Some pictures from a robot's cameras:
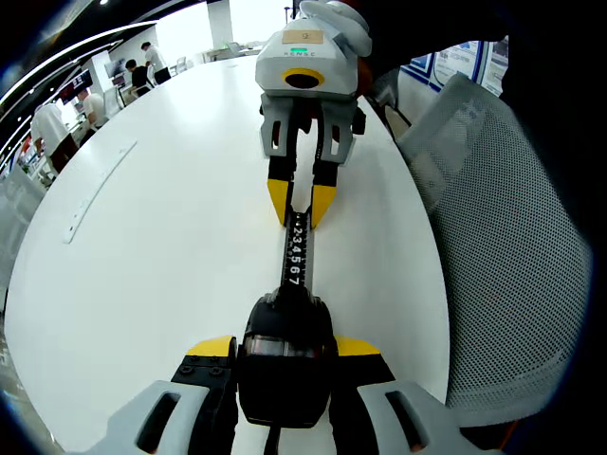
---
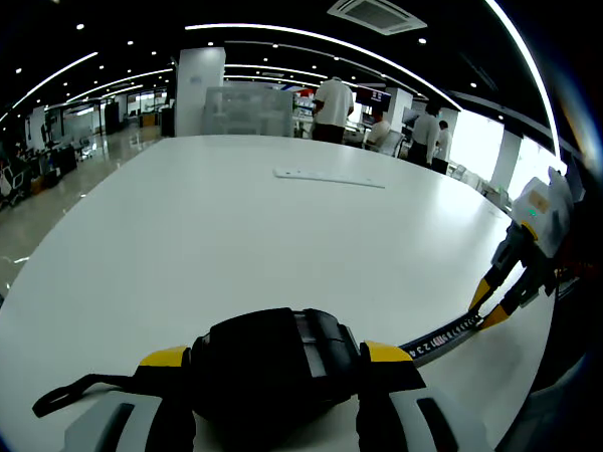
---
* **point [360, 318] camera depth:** 17.1 centimeters
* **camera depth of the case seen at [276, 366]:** 6.2 centimeters
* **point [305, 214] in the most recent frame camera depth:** 30.4 centimeters
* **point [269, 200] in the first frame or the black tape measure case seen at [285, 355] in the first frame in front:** the black tape measure case seen at [285, 355] in the first frame
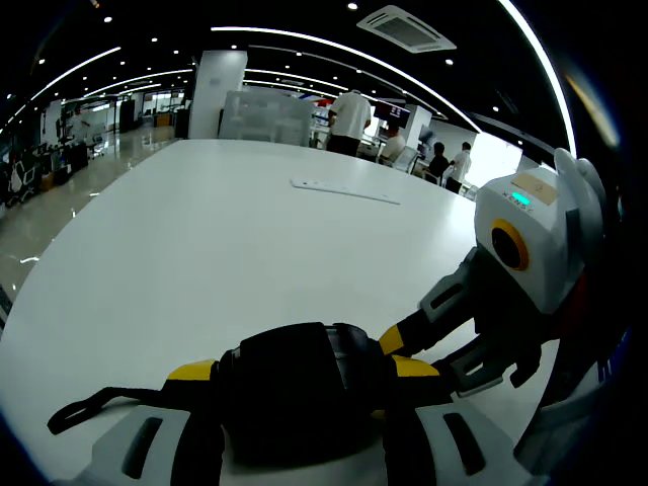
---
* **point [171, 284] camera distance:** 17.6 centimeters
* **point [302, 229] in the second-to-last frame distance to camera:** 27.2 centimeters
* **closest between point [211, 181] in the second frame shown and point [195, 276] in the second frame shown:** point [195, 276] in the second frame shown
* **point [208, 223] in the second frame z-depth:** 25.4 centimeters
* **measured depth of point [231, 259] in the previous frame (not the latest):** 20.8 centimeters
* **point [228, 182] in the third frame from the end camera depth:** 24.2 centimeters
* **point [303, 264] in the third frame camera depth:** 24.7 centimeters
